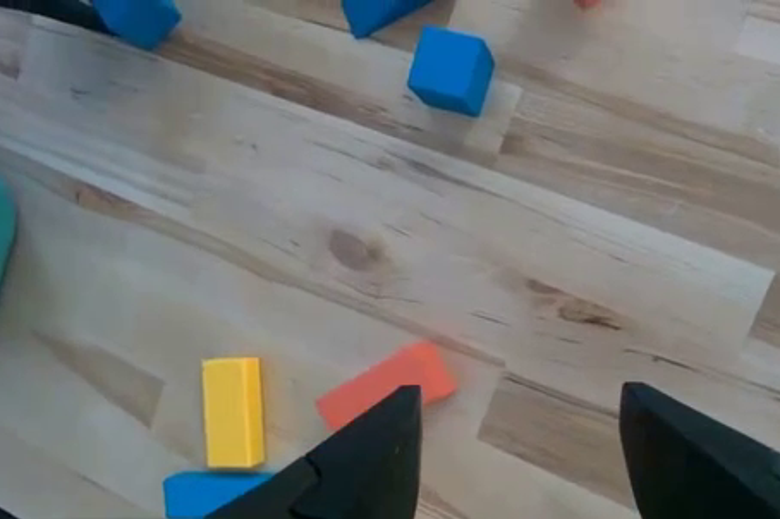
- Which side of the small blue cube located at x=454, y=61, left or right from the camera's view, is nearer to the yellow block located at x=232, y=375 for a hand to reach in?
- Left.
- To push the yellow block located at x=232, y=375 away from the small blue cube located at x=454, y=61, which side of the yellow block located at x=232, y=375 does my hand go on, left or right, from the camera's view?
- Right.
